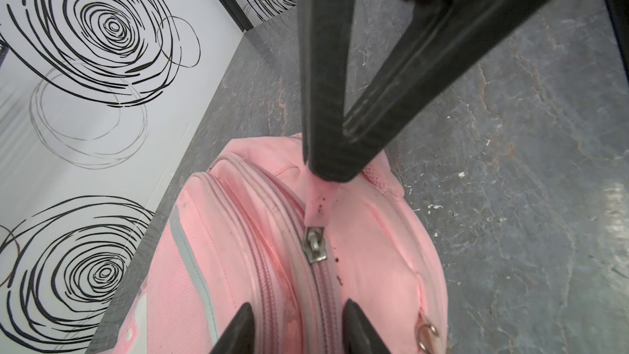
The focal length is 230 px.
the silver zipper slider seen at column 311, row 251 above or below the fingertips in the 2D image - above
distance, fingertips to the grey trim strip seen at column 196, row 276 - 76 mm
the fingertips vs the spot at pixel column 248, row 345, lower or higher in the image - higher
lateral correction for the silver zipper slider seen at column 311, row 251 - 5 mm right
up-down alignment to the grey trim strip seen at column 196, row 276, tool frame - 24 mm down
